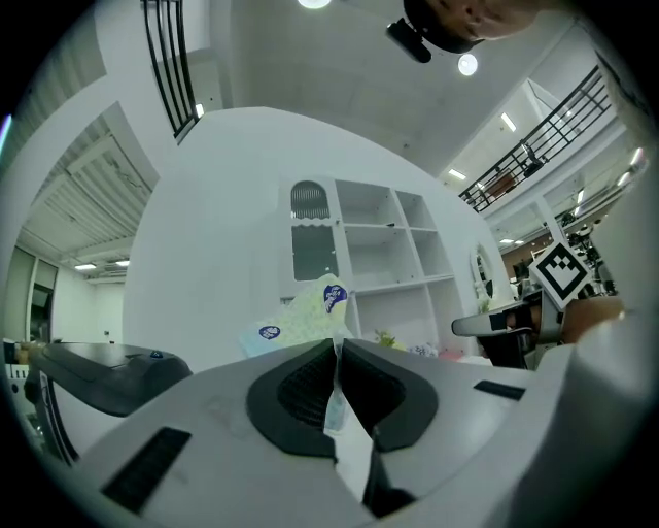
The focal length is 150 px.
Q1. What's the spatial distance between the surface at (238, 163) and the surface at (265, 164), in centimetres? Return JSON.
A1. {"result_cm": 22.2}

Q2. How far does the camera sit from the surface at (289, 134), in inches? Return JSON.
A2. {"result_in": 50.4}

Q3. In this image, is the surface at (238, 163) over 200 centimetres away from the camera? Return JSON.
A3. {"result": false}

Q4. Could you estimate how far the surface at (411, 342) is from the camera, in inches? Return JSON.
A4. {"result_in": 33.9}

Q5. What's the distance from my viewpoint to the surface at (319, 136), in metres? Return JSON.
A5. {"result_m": 1.375}

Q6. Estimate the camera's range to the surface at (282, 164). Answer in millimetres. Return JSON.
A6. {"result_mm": 1095}

